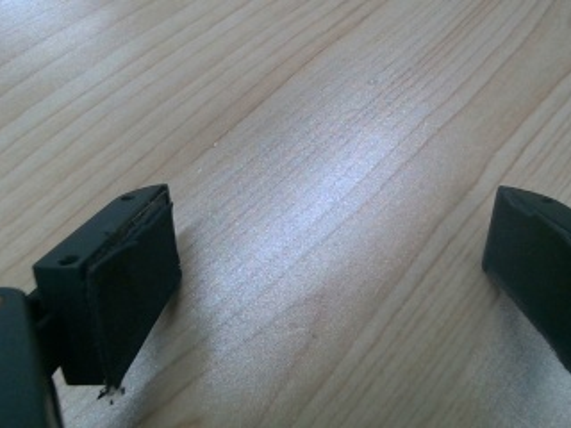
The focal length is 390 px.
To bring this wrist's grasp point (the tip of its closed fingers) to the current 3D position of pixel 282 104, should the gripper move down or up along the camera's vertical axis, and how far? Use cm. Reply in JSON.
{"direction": "up", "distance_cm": 3.8}

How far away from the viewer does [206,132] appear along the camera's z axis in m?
0.122

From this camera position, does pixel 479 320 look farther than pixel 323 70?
No

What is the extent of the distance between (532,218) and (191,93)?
105 millimetres

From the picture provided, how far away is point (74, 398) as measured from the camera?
0.091 meters

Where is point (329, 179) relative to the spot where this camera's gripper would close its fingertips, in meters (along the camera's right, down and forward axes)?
(-0.003, -0.012, 0.003)

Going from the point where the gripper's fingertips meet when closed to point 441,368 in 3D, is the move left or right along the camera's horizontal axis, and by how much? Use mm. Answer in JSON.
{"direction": "right", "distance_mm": 22}

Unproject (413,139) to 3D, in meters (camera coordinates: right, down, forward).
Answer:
(0.040, -0.023, 0.119)

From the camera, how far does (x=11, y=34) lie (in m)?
0.141

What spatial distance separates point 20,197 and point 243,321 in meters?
0.074

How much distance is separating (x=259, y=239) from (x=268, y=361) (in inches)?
1.24

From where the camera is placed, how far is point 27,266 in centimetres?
10.6

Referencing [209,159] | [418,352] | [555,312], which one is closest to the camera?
[555,312]

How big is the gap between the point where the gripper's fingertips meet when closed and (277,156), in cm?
2.8

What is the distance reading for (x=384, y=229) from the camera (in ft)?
0.351

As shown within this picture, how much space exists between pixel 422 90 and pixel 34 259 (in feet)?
0.413

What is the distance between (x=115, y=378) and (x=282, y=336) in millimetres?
39

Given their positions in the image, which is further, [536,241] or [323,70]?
[323,70]

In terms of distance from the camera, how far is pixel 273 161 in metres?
0.117

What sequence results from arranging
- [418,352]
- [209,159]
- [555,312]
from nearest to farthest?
[555,312] → [418,352] → [209,159]

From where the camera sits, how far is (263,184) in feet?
0.373

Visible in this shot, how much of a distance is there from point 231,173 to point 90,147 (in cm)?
4.4

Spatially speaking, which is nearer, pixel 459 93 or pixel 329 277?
pixel 329 277

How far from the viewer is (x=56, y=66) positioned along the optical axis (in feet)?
0.441

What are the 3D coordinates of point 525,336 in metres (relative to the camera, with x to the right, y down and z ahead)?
(0.061, 0.031, 0.094)

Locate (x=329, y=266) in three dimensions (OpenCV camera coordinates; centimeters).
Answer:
(1.2, 1.4, 10.3)

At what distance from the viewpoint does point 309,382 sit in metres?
0.091
